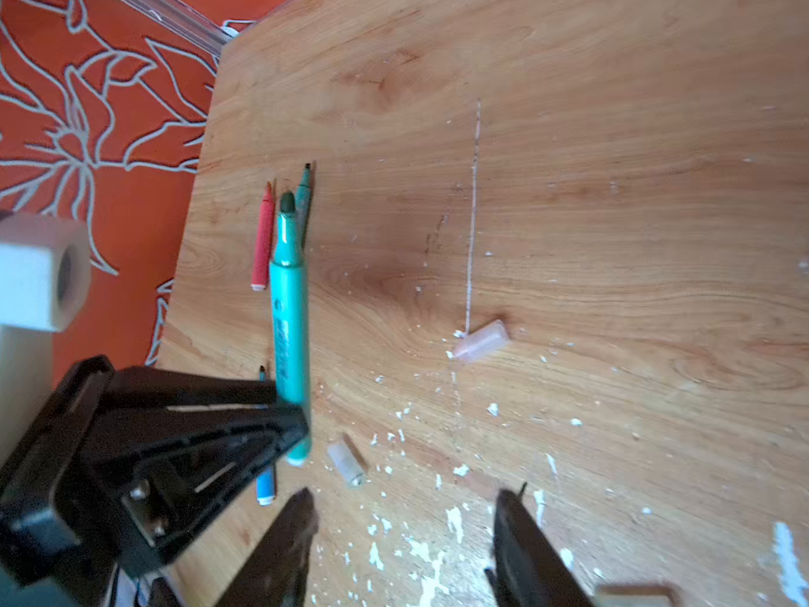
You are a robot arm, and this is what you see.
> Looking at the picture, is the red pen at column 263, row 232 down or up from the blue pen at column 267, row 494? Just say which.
up
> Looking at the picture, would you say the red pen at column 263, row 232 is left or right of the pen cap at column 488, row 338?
left
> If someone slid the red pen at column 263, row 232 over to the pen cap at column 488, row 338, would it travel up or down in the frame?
down
